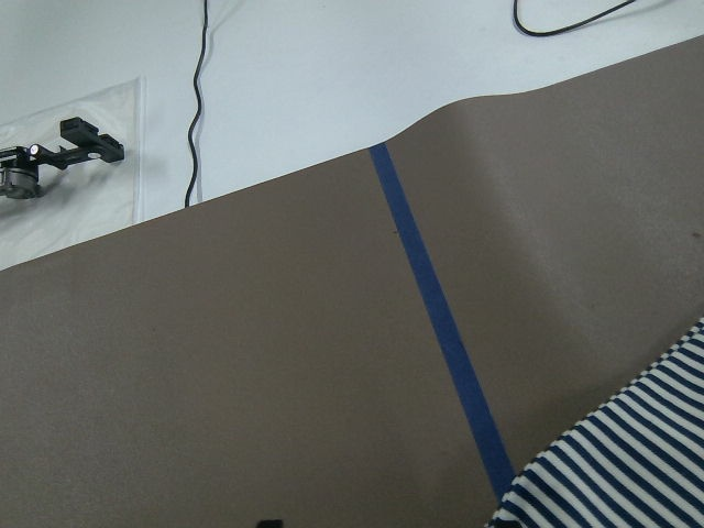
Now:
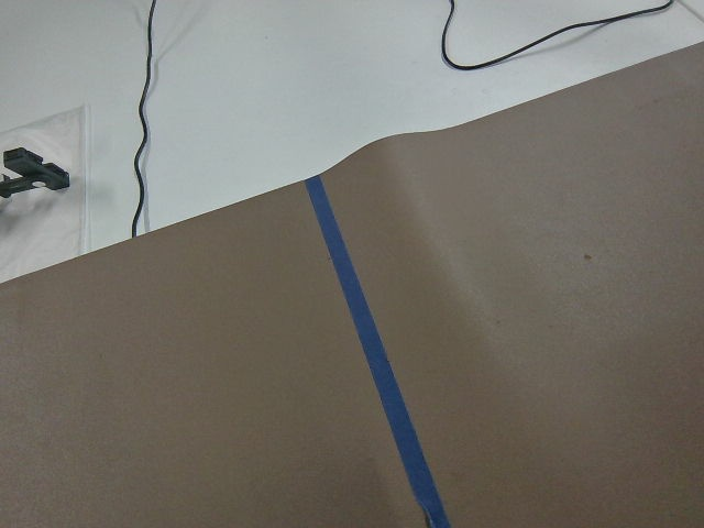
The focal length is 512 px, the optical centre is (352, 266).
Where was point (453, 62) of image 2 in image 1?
[526, 28]
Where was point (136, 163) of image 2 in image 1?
[190, 135]
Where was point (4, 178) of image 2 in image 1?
[61, 149]
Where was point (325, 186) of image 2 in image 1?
[391, 154]
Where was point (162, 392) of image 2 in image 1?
[217, 369]
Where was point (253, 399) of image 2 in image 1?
[314, 381]
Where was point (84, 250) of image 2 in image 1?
[137, 221]
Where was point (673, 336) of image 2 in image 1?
out of view
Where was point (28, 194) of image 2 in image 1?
[83, 166]
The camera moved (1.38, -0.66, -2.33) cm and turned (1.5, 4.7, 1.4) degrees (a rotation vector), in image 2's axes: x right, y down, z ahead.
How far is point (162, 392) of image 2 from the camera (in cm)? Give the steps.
Same point in image 1: (217, 369)
Lens distortion: small
Corrected for the turn = (217, 369) rotated by (-1.5, -4.7, -1.4) degrees = (173, 390)
Shift in x = 173 - 162 = 11 px
Pixels from centre = 173 - 352 = -179 px
Depth = (focal length × move right - pixels from centre × move ahead) / shift = (512 × 1.38 - (-179) × (-2.33)) / 11 = (706.56 - 417.07) / 11 = 289.49 / 11 = 26.3 cm
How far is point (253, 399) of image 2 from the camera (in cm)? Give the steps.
Same point in image 1: (314, 381)
Lens distortion: small
Corrected for the turn = (314, 381) rotated by (-1.5, -4.7, -1.4) degrees = (274, 398)
Shift in x = 274 - 253 = 21 px
Pixels from centre = 274 - 352 = -78 px
Depth = (focal length × move right - pixels from centre × move ahead) / shift = (512 × 1.38 - (-78) × (-2.33)) / 21 = (706.56 - 181.74) / 21 = 524.82 / 21 = 25.0 cm
